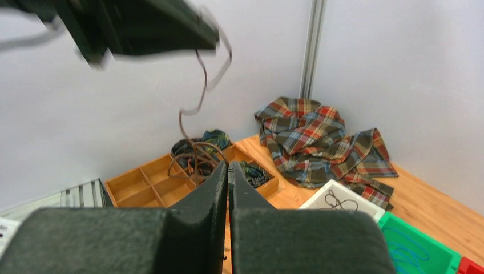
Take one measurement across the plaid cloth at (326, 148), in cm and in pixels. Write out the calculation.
Real size: about 39.5 cm
Edge pixels: (260, 131), (392, 166)
Size in pixels = sqrt((392 - 260)^2 + (166 - 131)^2) = 137 px
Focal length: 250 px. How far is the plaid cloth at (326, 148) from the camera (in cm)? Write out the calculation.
Distance from the camera = focal length * real size / size in pixels = 250 * 39.5 / 137 = 72.1 cm
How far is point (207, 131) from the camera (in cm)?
73.8
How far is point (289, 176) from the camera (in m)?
0.648
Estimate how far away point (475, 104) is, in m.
0.504
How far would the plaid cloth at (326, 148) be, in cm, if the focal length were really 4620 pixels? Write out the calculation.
Distance from the camera = focal length * real size / size in pixels = 4620 * 39.5 / 137 = 1332.0 cm
